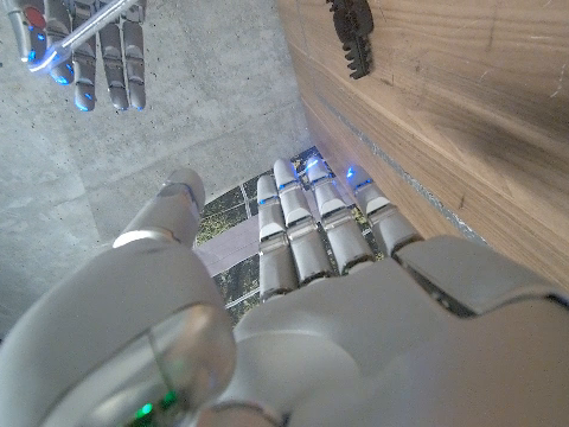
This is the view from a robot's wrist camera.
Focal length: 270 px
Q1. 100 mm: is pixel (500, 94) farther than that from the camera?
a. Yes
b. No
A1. a. Yes

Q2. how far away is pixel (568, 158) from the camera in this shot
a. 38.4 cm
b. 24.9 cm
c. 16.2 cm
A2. c. 16.2 cm

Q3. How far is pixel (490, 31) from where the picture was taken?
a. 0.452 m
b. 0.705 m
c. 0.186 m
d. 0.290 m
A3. c. 0.186 m

